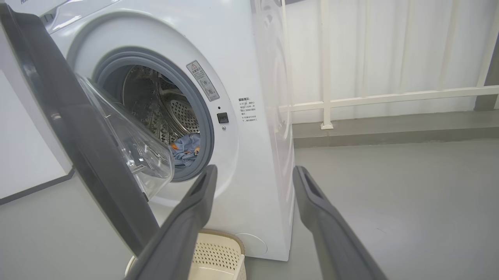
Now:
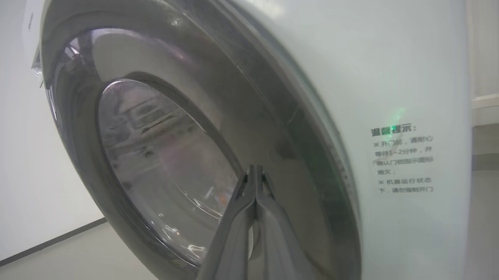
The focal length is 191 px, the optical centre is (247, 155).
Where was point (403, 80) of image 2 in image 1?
[245, 82]
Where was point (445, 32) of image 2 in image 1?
[254, 70]
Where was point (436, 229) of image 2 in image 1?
[260, 136]
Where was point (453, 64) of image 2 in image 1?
[257, 79]
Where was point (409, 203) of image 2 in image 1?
[251, 126]
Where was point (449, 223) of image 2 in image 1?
[263, 133]
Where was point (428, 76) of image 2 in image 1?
[251, 82]
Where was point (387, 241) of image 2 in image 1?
[247, 144]
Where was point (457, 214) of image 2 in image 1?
[264, 129]
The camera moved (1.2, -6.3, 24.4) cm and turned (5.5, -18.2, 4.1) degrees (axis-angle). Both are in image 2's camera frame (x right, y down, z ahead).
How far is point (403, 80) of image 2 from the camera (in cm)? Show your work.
Same point in image 1: (245, 82)
Lens distortion: too large to triangulate
Estimated depth ≈ 10.4 cm
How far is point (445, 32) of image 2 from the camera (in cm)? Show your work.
Same point in image 1: (254, 70)
Lens distortion: too large to triangulate
Estimated depth ≈ 8.7 cm
